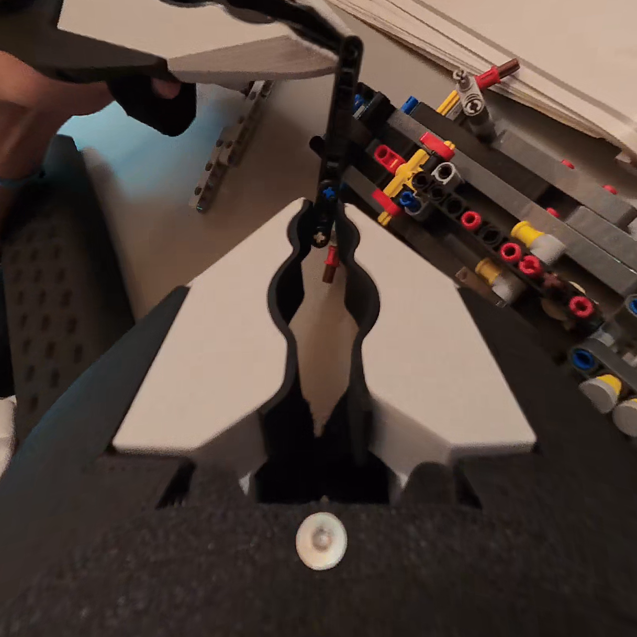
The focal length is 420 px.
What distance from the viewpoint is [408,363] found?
7.9 cm

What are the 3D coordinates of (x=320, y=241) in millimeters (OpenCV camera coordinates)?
(1, -28, 147)

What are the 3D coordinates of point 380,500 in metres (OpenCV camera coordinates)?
(0.023, 0.065, 0.167)

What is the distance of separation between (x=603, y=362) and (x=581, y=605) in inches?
3.04

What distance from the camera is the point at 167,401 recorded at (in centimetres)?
7.4

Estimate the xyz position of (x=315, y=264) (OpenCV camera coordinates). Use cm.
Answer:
(-0.1, -2.7, 20.1)

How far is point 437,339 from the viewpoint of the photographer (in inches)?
3.26

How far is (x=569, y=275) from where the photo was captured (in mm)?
139

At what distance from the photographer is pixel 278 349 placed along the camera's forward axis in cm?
8.2

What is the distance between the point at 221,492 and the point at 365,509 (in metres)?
0.020

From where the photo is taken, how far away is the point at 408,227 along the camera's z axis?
0.166m

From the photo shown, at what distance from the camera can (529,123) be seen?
0.513 feet

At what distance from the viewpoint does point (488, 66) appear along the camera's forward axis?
159mm

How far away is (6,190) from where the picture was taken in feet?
1.057

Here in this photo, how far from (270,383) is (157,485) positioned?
0.072 feet

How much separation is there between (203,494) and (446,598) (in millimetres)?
32
